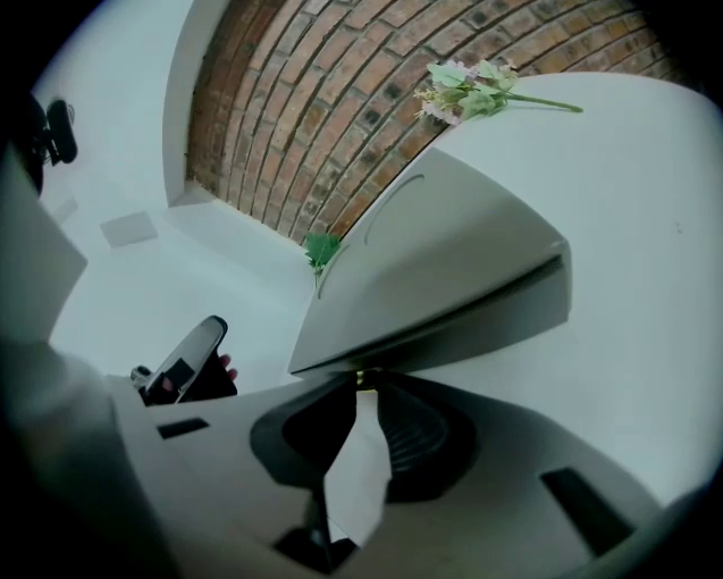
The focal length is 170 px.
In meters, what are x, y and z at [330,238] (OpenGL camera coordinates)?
(-0.093, 0.153, -0.502)

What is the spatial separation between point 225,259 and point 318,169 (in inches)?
16.44

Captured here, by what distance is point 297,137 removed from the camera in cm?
35.1

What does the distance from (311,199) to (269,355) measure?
0.56 m

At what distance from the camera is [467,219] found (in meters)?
0.07

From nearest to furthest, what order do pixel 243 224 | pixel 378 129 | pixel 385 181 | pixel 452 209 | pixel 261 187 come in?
1. pixel 452 209
2. pixel 378 129
3. pixel 385 181
4. pixel 261 187
5. pixel 243 224

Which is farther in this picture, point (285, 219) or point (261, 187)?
point (285, 219)

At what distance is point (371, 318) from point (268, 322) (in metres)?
0.64

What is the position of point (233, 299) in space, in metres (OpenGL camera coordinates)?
(-0.489, -0.038, -0.568)

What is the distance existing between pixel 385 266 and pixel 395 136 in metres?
0.41

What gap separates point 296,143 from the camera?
364 millimetres

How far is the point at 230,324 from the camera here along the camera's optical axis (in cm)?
53.2

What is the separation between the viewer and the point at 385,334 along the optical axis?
0.09 meters

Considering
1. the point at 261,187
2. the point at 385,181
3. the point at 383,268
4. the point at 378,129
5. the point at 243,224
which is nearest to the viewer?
the point at 383,268

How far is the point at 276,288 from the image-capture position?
0.57m

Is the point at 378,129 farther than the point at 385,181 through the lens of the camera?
No

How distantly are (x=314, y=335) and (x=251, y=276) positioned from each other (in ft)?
1.68

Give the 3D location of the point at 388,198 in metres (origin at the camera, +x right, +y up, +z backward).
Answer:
(0.029, 0.098, -0.168)

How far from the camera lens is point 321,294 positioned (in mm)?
209

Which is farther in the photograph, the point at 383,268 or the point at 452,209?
the point at 383,268

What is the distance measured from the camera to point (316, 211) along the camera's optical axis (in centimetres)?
52.7

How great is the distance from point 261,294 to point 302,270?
183 mm

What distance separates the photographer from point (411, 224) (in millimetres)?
112
